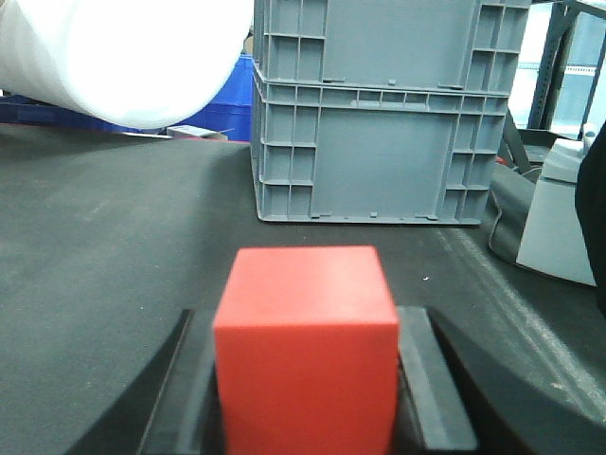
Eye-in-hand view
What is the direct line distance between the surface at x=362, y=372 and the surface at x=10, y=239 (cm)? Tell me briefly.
roughly 71.7 cm
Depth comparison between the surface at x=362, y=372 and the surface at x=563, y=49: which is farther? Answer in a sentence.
The surface at x=563, y=49 is more distant.
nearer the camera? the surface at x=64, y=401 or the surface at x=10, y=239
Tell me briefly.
Looks like the surface at x=64, y=401.
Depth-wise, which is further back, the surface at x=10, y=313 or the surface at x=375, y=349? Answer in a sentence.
The surface at x=10, y=313 sits farther back.
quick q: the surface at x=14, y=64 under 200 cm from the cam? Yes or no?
yes
